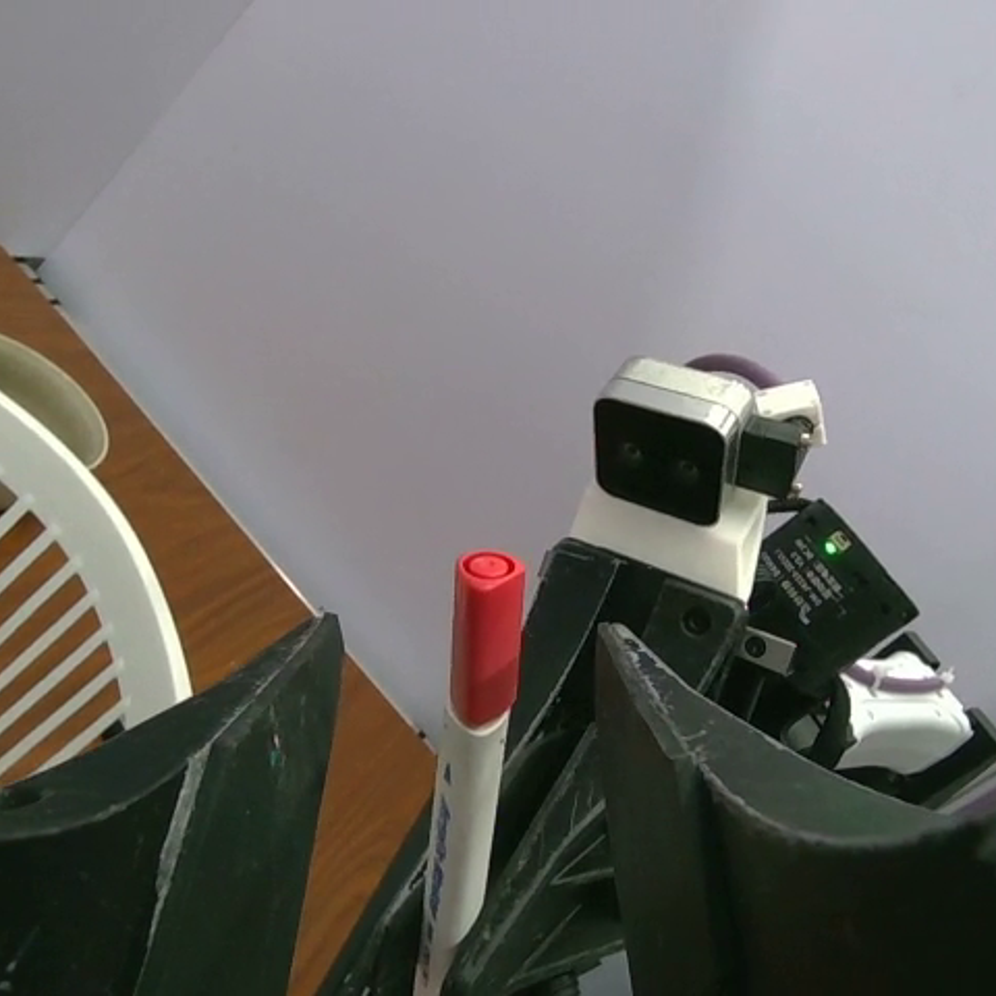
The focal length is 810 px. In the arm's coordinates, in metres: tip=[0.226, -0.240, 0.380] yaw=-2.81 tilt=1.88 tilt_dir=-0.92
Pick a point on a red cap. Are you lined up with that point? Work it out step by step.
Red cap: at (488, 579)
Spot straight below the gripper: (464, 638)
Offset right in the image: about -0.006 m (measured parallel to the ground, though from here the point appears right of the landing spot)
Offset up in the image: about -0.003 m
Image right, in the arm's axes = (cos(yaw), sin(yaw)) = (cos(-2.81), sin(-2.81)) = (-0.946, -0.326)
Image up, in the arm's axes = (-sin(yaw), cos(yaw)) = (0.326, -0.946)
Move = offset right * image right + offset up * image up = -0.006 * (-0.946, -0.326) + (-0.003) * (0.326, -0.946) = (0.005, 0.005) m
Goal = tip + move = (0.226, -0.240) + (0.005, 0.005) = (0.231, -0.235) m
Distance to move = sqrt(0.005^2 + 0.005^2) = 0.007 m
Lined up (within 0.02 m)? 0.007 < 0.02, so yes
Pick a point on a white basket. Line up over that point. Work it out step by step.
White basket: at (42, 644)
Spot straight below the gripper: (464, 638)
Offset right in the image: about -0.058 m
Offset up in the image: about 0.240 m
Image right, in the arm's axes = (cos(yaw), sin(yaw)) = (cos(-2.81), sin(-2.81)) = (-0.946, -0.326)
Image up, in the arm's axes = (-sin(yaw), cos(yaw)) = (0.326, -0.946)
Move = offset right * image right + offset up * image up = -0.058 * (-0.946, -0.326) + 0.240 * (0.326, -0.946) = (0.133, -0.208) m
Goal = tip + move = (0.226, -0.240) + (0.133, -0.208) = (0.359, -0.448) m
Distance to move = sqrt(0.133^2 + (-0.208)^2) = 0.247 m
Already lined up (within 0.02 m)? 0.247 >= 0.02, so no
